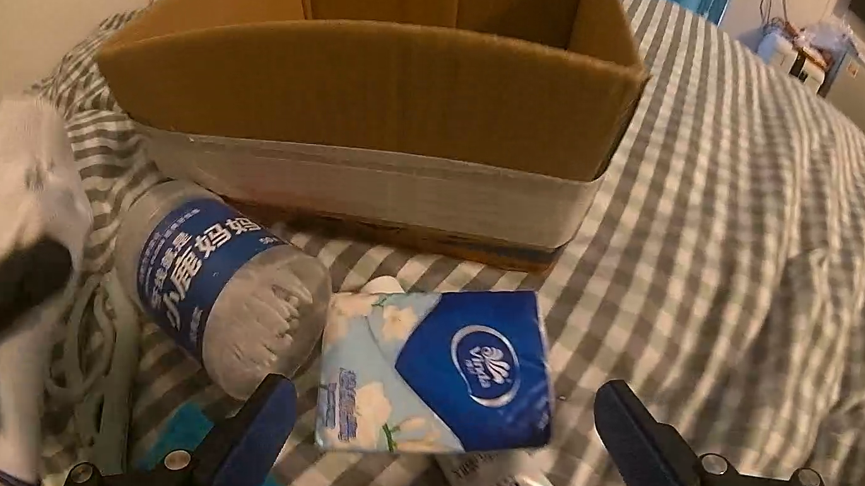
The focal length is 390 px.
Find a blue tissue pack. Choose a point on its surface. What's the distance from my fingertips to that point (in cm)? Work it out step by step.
Where the fingertips would meet: pixel (450, 378), depth ≈ 12.9 cm
Blue tissue pack: pixel (431, 372), depth ≈ 11.3 cm
Ahead = object depth - fingertip depth = 11.3 - 12.9 = -1.6 cm
Right of the fingertips ≈ -0.6 cm
Down from the fingertips ≈ -0.6 cm
Distance = sqrt(ahead^2 + right^2 + down^2) = sqrt((-1.6)^2 + (-0.6)^2 + (-0.6)^2) = 1.8 cm
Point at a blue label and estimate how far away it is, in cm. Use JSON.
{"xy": [203, 239], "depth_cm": 11.5}
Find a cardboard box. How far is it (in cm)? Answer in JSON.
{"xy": [351, 54], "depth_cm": 9.3}
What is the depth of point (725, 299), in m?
0.16
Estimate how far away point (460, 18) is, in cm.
24.0
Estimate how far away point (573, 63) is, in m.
0.08
